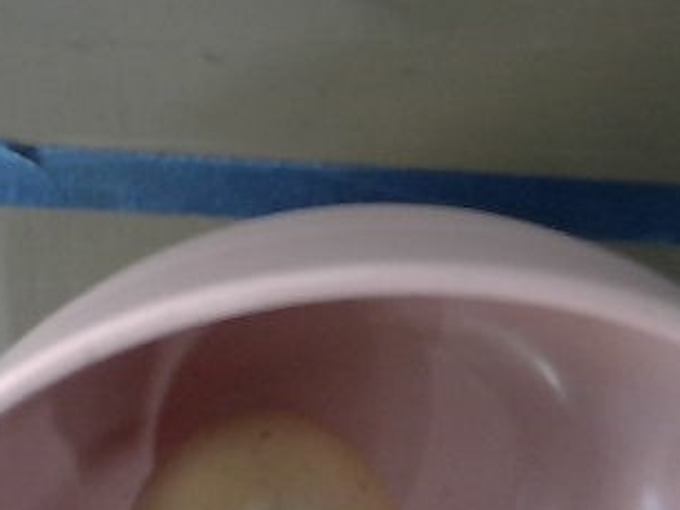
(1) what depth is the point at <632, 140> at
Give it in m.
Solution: 0.148 m.
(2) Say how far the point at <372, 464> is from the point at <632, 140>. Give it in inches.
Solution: 2.4 in.
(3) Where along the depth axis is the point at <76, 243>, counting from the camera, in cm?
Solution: 14.9 cm.
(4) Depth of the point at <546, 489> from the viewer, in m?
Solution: 0.162 m.
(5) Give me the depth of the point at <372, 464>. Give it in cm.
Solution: 15.8 cm.
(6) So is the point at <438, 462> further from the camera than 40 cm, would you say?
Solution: No.
